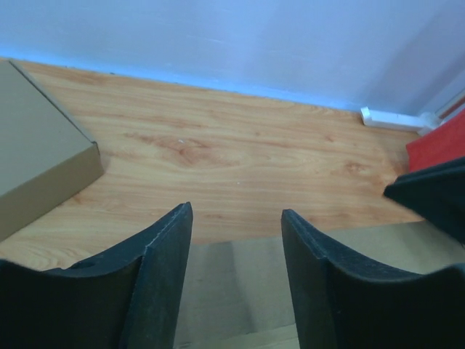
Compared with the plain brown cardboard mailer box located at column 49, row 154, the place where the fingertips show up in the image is lower.
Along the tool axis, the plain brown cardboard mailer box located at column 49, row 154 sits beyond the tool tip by 0.136 metres.
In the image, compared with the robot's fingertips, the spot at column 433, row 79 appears higher.
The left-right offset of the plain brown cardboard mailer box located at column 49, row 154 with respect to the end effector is 0.214 metres to the left.
